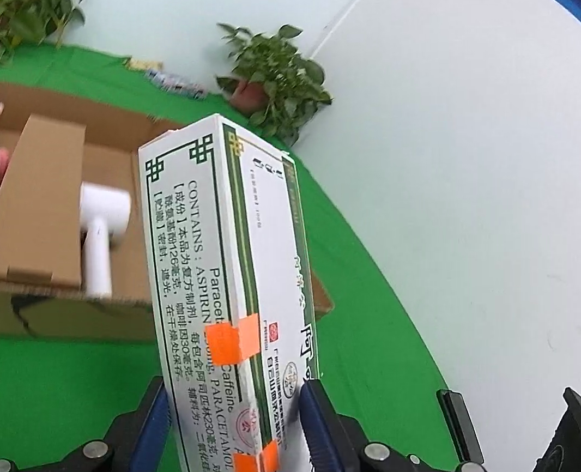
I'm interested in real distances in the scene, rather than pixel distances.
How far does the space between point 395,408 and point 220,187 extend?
1.565ft

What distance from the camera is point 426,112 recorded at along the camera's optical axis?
2.763 ft

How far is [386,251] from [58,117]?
0.776 m

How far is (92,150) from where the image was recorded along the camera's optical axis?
1.402 ft

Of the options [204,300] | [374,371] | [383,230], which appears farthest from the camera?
[383,230]

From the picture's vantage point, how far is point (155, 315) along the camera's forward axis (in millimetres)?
100

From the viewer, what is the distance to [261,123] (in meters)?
1.080

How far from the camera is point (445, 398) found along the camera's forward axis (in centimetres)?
55.3

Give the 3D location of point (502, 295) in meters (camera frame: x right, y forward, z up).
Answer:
(0.463, 0.613, -0.102)

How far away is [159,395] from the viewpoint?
93 millimetres

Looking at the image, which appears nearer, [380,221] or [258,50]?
[380,221]

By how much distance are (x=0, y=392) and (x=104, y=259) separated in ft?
0.472

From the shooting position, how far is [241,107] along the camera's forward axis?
3.796ft

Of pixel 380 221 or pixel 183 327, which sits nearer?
pixel 183 327

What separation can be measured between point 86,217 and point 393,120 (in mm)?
874

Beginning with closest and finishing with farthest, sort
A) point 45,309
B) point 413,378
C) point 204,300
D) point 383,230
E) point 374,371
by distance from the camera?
point 204,300
point 45,309
point 374,371
point 413,378
point 383,230

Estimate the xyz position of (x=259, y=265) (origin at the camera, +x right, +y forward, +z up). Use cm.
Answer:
(-0.9, 10.2, -0.9)

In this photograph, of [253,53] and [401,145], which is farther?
[253,53]

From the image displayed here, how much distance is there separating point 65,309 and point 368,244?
31.68 inches

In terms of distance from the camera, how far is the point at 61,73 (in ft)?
1.992

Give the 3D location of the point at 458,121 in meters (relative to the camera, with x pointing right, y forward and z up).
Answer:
(0.441, 0.766, 0.313)

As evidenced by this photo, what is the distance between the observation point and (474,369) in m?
0.612

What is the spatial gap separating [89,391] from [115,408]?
24 mm
